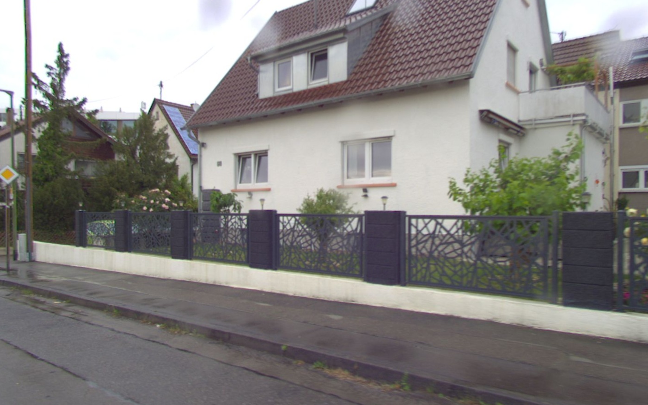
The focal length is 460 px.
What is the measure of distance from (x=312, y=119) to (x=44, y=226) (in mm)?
19717

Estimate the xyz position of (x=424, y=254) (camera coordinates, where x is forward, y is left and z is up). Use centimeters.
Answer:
(669, -146, -73)

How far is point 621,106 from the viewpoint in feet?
65.7

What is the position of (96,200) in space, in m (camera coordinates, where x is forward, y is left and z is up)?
(28.64, 14.26, 0.09)

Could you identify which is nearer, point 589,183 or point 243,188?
point 589,183

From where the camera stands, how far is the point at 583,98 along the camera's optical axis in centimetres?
1244

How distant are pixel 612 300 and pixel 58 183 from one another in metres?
26.7

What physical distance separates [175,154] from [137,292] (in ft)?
90.6

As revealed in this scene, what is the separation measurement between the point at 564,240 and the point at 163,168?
27.9m

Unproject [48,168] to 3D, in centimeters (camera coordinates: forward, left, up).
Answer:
(2655, 1605, 188)

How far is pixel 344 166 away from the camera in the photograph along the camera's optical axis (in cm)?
1268

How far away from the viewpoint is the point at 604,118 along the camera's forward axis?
15.2 metres

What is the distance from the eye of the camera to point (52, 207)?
24868 mm

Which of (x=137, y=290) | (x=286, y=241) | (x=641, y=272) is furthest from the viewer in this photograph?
(x=137, y=290)

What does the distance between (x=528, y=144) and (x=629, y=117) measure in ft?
32.1

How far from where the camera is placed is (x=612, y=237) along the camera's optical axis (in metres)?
5.10

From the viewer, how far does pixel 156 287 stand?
10848mm

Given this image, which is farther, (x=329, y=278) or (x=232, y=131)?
(x=232, y=131)

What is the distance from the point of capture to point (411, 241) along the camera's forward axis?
22.4ft

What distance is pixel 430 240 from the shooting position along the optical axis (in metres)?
6.65

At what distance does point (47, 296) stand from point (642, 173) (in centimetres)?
2169

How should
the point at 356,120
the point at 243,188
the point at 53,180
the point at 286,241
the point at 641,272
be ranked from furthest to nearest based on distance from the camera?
the point at 53,180 → the point at 243,188 → the point at 356,120 → the point at 286,241 → the point at 641,272

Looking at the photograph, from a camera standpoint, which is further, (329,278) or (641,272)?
(329,278)
